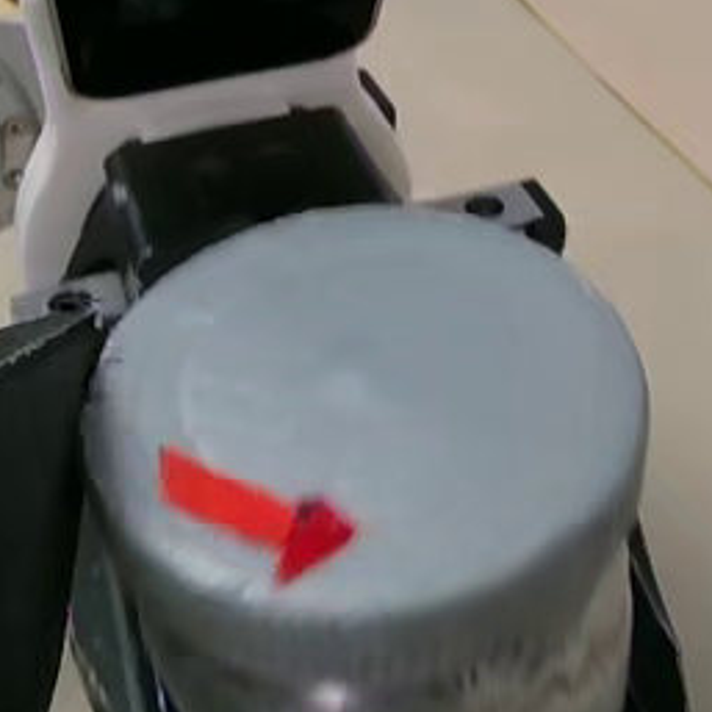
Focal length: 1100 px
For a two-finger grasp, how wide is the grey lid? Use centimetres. Approximately 4.6 cm.
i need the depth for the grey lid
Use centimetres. About 9.3 cm from the camera.
